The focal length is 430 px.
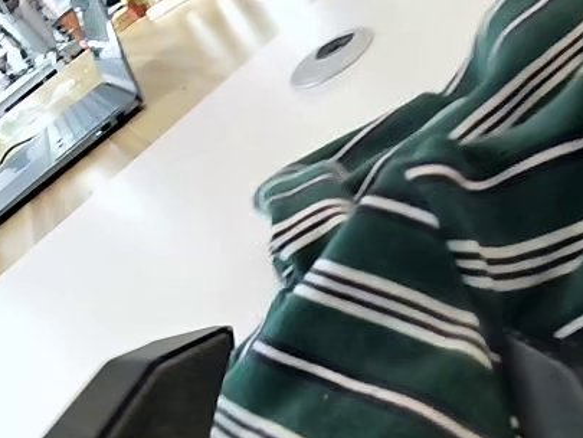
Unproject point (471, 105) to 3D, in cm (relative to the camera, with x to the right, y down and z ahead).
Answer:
(5.6, -3.5, 13.7)

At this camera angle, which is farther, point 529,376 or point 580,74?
point 580,74

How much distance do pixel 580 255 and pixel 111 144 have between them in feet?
1.666

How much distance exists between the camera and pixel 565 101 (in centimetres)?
10.4

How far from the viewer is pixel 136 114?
0.548 m

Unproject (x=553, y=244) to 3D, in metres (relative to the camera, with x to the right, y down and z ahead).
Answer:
(0.060, 0.005, 0.094)

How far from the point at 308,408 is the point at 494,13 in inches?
5.76

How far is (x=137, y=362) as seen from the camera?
73 mm

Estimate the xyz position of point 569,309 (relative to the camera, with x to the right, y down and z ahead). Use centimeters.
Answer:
(5.7, 1.8, 8.1)

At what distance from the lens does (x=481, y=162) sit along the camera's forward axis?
0.108 metres

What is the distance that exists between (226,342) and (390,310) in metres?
0.036

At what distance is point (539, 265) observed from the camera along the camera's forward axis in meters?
0.097

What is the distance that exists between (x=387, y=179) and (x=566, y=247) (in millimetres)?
44

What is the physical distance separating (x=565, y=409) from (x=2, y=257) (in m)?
0.506

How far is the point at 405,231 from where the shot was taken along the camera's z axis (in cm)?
9.7

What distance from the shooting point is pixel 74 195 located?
0.468 meters

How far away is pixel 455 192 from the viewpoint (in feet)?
0.331

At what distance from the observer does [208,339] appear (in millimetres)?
87

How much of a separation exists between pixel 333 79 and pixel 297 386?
0.221m
